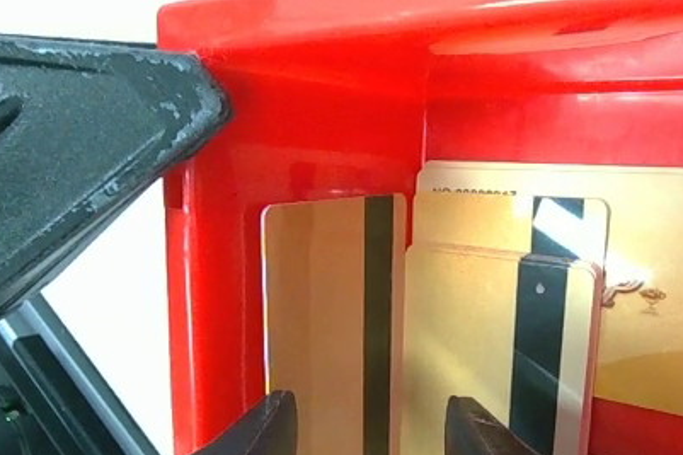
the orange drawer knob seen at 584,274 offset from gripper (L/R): not in this picture
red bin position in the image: 625,21
